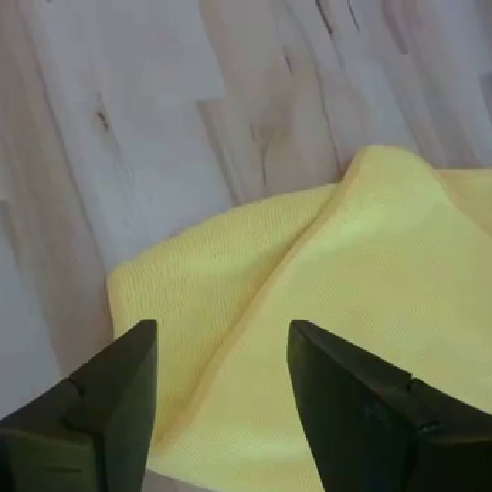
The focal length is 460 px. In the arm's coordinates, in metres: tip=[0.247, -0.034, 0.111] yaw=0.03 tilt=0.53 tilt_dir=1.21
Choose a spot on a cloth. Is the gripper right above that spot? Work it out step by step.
Cloth: at (403, 255)
Going straight down, the gripper lands at: (148, 327)
Error right in the image: about 0.145 m
Error up in the image: about 0.040 m
Image right, in the arm's axes = (cos(yaw), sin(yaw)) = (cos(0.03), sin(0.03)) = (1.000, 0.030)
Image up, in the arm's axes = (-sin(yaw), cos(yaw)) = (-0.030, 1.000)
Move = error right * image right + error up * image up = 0.145 * (1.000, 0.030) + 0.040 * (-0.030, 1.000) = (0.144, 0.044) m
New position = tip + move = (0.247, -0.034) + (0.144, 0.044) = (0.391, 0.010) m
Distance to move = sqrt(0.144^2 + 0.044^2) = 0.151 m
Lined up (within 0.02 m)? 0.151 >= 0.02, so no
